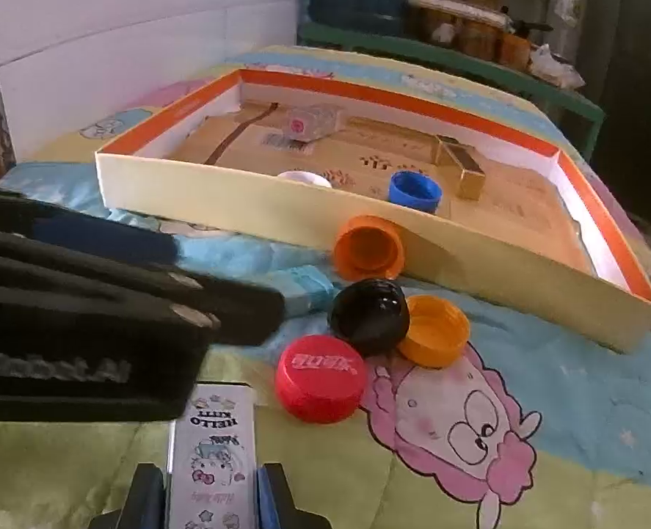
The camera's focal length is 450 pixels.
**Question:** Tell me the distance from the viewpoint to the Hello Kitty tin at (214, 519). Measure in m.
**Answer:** Close to 0.097m.

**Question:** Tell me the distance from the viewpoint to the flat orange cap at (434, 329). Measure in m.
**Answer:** Close to 0.173m.

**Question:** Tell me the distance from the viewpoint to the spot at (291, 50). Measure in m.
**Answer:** Close to 0.714m.

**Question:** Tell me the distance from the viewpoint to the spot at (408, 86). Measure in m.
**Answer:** Close to 0.583m.

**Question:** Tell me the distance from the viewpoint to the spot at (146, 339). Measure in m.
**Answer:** Close to 0.063m.

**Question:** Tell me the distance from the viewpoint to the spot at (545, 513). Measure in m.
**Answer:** Close to 0.124m.

